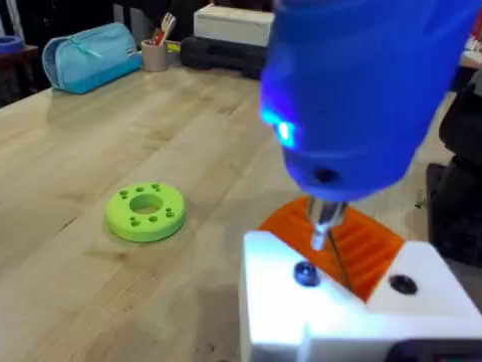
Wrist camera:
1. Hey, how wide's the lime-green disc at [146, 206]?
8.6 cm
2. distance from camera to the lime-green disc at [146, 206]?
43.2 cm
